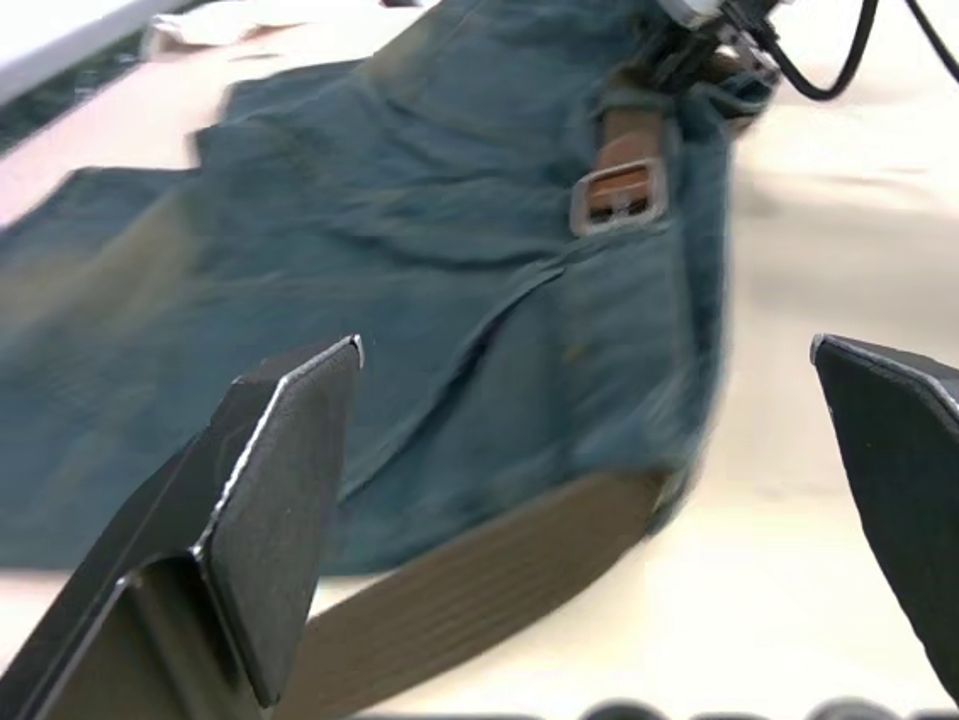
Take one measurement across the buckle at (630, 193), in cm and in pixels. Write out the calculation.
True size ≈ 4.8 cm
Endpoints: (571, 206), (666, 186)
Size in the image = √((666 − 571)² + (206 − 186)²) = 97 px
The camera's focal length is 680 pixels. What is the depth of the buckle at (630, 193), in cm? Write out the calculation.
Depth = focal length × true size ÷ size in the image = 680 × 4.8 ÷ 97 = 33.6 cm
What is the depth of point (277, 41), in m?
0.674
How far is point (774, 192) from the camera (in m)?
0.360
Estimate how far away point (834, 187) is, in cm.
35.7
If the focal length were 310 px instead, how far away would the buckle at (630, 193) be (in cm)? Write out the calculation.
Depth = focal length × true size ÷ size in the image = 310 × 4.8 ÷ 97 = 15.3 cm
